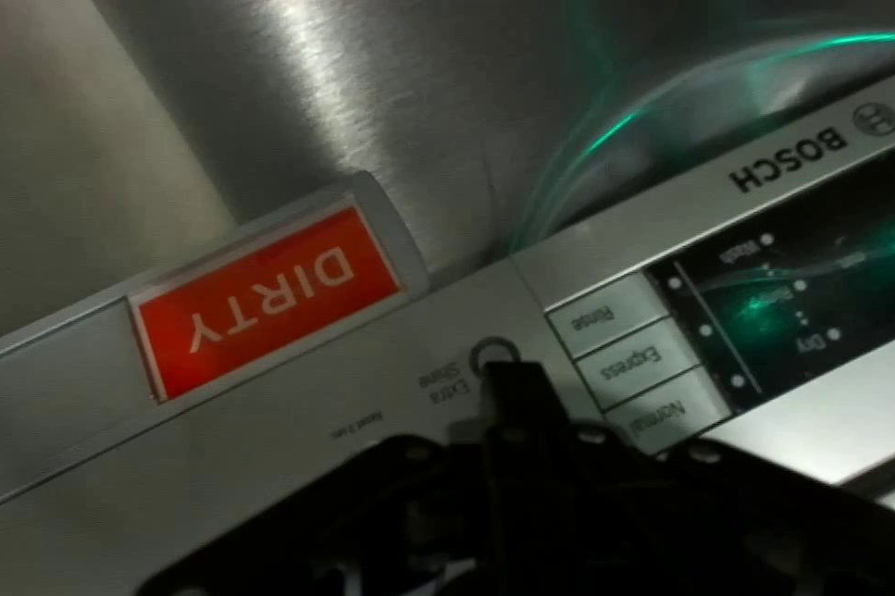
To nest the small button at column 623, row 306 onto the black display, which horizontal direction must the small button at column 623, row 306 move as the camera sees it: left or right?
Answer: right
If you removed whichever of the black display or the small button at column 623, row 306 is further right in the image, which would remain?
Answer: the small button
